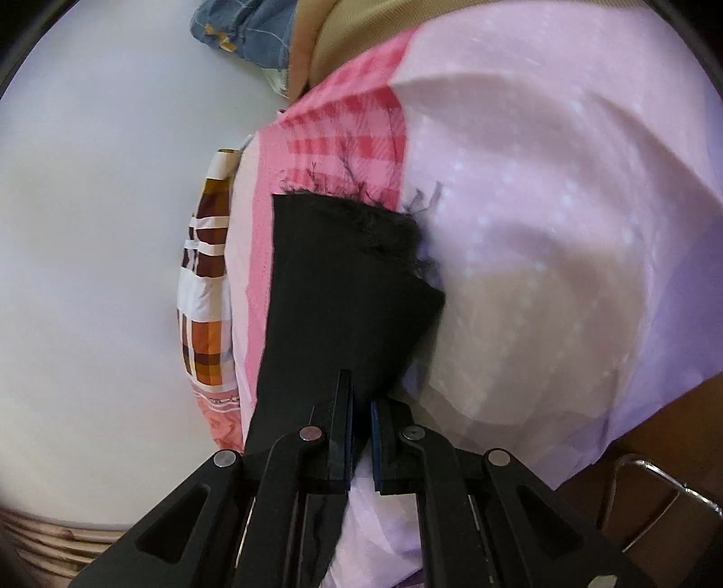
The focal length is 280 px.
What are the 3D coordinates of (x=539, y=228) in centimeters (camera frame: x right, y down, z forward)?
(5.3, -2.3, 6.9)

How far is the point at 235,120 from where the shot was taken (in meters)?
0.506

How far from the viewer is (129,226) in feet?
1.605

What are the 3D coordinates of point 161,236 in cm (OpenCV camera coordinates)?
(-49.9, -17.4, 54.5)

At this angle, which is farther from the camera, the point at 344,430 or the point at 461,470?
the point at 344,430

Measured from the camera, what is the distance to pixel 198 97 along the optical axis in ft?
1.414

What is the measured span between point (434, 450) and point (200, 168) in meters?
0.713

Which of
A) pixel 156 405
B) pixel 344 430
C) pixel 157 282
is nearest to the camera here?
pixel 344 430

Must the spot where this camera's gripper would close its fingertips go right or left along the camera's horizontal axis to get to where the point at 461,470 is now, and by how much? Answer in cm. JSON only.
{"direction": "right", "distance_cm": 2.5}

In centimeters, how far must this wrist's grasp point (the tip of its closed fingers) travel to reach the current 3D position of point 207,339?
56.7

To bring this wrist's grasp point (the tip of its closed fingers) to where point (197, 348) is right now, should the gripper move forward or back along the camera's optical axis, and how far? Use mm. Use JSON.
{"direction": "forward", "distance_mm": 443}

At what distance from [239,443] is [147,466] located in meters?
0.546

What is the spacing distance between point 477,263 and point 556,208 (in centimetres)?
3.5

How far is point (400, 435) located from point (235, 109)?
2.391 ft

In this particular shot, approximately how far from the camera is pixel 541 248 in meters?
0.069

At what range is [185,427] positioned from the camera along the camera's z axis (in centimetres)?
78.6

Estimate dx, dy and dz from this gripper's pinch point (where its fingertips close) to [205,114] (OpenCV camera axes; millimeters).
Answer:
(-371, -489, 335)

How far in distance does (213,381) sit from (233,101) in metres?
0.689

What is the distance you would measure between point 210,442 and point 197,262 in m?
0.743

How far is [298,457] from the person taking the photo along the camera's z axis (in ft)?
0.224

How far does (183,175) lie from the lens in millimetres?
512

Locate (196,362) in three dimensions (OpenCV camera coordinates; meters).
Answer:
(-0.405, 0.136, 0.587)

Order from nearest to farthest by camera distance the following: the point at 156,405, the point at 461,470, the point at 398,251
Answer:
the point at 461,470 < the point at 398,251 < the point at 156,405

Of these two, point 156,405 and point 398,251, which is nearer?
point 398,251

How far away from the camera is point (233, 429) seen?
2.294 ft

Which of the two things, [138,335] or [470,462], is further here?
[138,335]

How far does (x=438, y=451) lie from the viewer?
70mm
